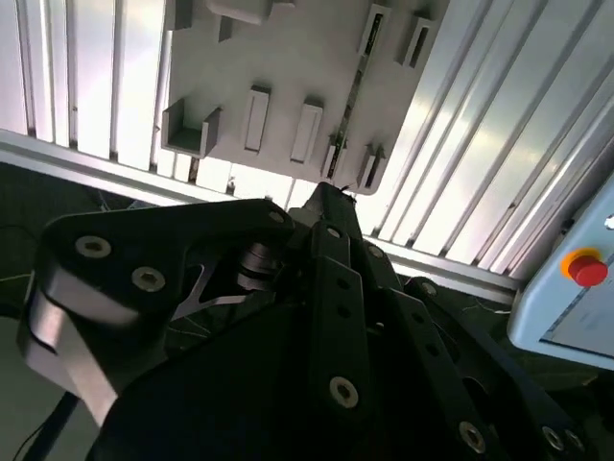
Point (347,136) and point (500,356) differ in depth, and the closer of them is point (500,356).
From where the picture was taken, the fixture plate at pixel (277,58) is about 0.31 m away.
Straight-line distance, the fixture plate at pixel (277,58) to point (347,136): 0.09 m.
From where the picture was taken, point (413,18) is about 0.29 m away.
